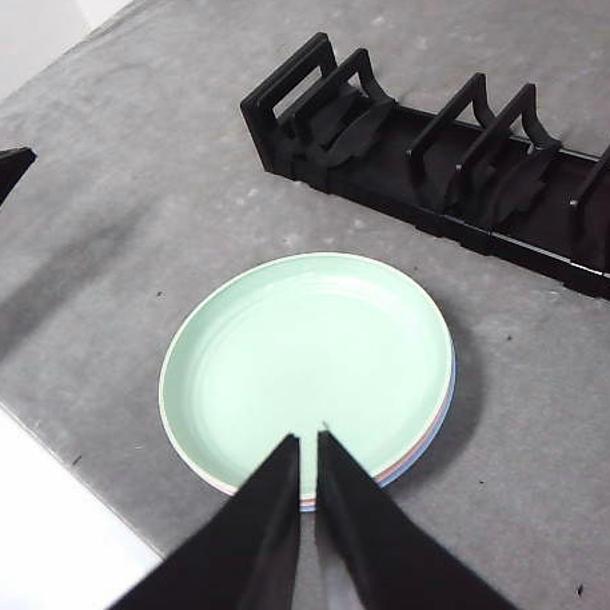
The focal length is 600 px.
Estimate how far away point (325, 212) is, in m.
0.546
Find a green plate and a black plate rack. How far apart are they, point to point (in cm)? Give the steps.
Green plate: at (314, 343), depth: about 45.4 cm
Black plate rack: at (421, 176), depth: about 49.3 cm
Offset across the image: about 16.1 cm
Depth offset = 49.3 - 45.4 = 3.9 cm
Total distance = sqrt(offset across the image^2 + depth offset^2) = sqrt(16.1^2 + 3.9^2) = 16.6 cm
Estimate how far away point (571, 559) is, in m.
0.333
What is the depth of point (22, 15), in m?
1.418
